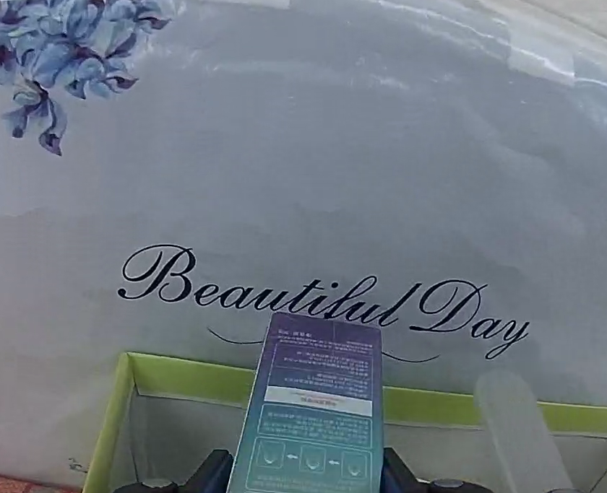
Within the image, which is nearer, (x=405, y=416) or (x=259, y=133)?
(x=259, y=133)

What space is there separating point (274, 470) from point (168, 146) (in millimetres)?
114

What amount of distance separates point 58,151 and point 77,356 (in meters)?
0.090

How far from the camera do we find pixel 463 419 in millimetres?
235

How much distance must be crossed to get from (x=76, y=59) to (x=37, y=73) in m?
0.015

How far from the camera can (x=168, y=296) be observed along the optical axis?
205 millimetres

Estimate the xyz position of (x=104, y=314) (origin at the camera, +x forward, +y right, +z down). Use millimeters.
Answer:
(206, -80, 26)

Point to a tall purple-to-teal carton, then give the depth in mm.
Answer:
(312, 463), 120 mm

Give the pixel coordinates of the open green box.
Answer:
(110, 412)

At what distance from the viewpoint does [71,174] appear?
0.180 m

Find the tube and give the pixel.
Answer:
(518,441)

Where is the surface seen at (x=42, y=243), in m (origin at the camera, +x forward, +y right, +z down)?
(0.189, -0.100, -0.004)

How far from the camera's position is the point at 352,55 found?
0.566 ft

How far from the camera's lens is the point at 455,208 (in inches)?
7.77

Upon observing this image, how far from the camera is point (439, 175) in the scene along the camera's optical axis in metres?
0.192

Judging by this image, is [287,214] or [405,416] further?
[405,416]

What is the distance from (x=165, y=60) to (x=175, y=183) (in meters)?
0.044

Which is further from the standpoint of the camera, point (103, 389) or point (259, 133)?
point (103, 389)

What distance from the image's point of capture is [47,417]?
0.229 m

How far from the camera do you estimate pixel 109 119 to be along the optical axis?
173mm
